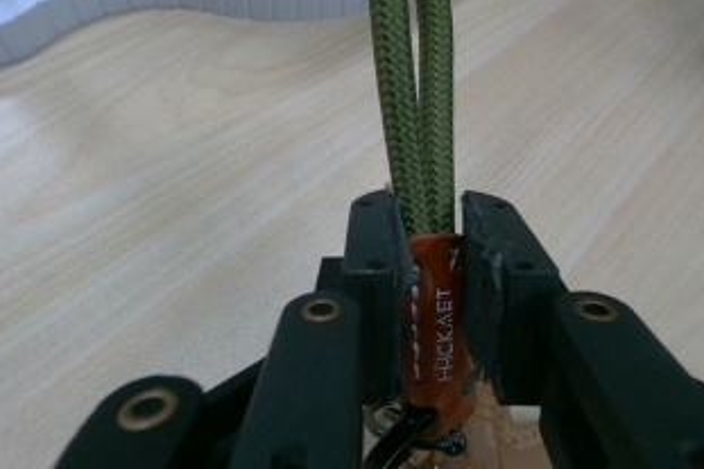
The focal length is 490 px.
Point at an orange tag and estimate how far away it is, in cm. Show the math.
Location: (438, 363)
Edge pixels: (439, 236), (439, 436)
Size in pixels = 436 − 236 = 200 px
Actual size ≈ 3.6 cm
Distance from the camera = focal length × actual size / size in pixels = 490 × 3.6 / 200 = 8.8 cm
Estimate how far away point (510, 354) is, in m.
0.075
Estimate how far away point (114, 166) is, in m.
0.162
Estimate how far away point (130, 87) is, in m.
0.183
